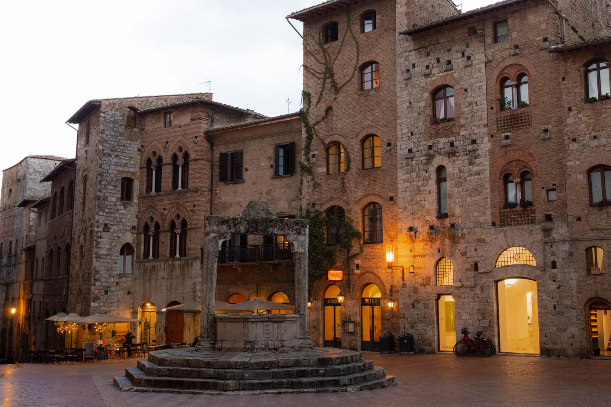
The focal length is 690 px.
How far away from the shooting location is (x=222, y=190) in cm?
3176

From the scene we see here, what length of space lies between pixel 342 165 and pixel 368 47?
16.5 ft

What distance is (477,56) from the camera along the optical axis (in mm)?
25396

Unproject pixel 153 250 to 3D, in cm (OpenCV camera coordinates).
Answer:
(-732, 227, 3290)

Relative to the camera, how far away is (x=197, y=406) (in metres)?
12.6

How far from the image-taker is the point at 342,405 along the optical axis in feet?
41.7

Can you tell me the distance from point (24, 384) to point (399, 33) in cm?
1865

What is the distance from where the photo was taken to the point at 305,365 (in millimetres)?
15659

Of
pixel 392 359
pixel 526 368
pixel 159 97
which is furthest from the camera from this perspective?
pixel 159 97

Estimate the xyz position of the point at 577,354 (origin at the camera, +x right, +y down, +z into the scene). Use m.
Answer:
(8.69, 4.83, 22.15)

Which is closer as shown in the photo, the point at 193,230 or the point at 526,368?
the point at 526,368

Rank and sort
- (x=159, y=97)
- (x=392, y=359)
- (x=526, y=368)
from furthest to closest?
(x=159, y=97)
(x=392, y=359)
(x=526, y=368)

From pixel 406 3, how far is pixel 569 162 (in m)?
9.32

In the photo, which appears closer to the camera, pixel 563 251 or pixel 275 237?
pixel 563 251

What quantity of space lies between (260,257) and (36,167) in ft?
85.4

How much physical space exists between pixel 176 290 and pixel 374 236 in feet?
32.4

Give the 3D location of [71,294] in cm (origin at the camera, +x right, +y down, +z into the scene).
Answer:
(-1175, 458, 3444)

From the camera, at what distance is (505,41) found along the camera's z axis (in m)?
24.9

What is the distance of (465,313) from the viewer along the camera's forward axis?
24.6 meters

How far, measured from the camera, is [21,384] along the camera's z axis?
647 inches

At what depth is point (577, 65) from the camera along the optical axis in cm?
2312

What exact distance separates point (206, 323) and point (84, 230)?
18.0 meters
